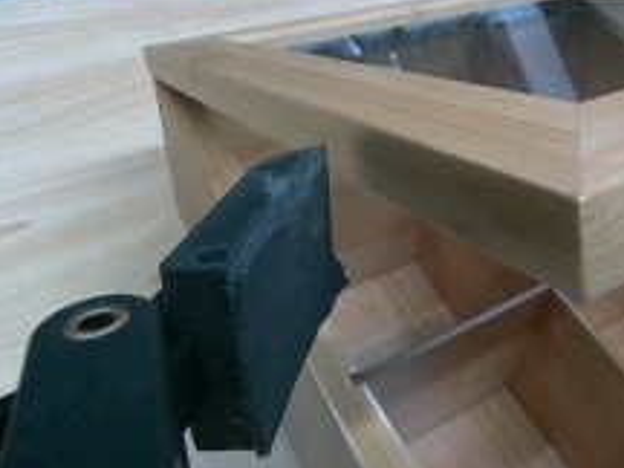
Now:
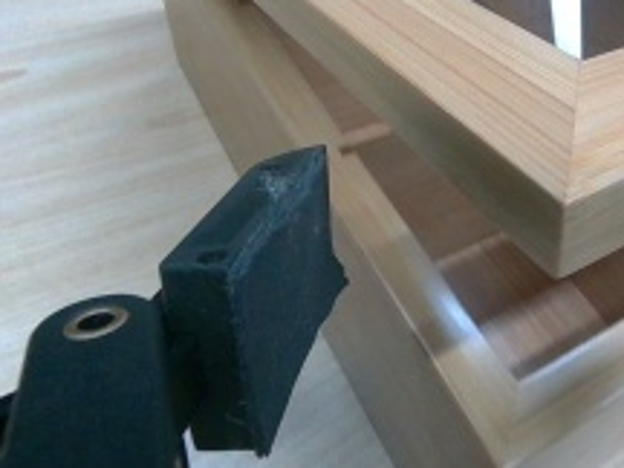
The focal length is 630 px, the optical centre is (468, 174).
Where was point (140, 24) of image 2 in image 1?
[140, 166]
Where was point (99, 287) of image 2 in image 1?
hidden
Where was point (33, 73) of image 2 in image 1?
[37, 225]
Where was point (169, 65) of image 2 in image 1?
[169, 213]
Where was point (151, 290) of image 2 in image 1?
out of view
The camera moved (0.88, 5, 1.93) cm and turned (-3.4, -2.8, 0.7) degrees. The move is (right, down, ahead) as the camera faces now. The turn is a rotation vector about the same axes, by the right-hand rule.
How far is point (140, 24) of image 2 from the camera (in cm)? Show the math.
Same point in image 1: (140, 166)
Lens distortion: small
With the camera's turn undone = (140, 166) rotated by (3.4, 2.8, -0.7) degrees = (177, 133)
Parallax in y = 133 − 24 = 109 px
Pixels from centre = 133 − 174 = -41 px
Depth = (focal length × move down − pixels from centre × move ahead) / parallax = (630 × 5 − (-41) × 1.93) / 109 = (3150 − (-79.13)) / 109 = 3229.13 / 109 = 29.6 cm
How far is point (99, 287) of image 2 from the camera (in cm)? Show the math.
Same point in image 1: hidden, so can't triangulate
Depth ≈ 19.8 cm
